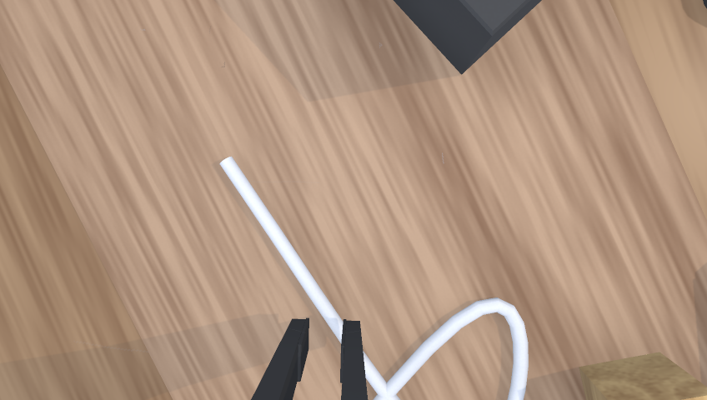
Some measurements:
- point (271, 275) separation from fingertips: 3.4 centimeters
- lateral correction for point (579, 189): right
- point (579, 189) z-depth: 16.6 centimeters
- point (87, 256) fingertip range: 10.9 centimeters
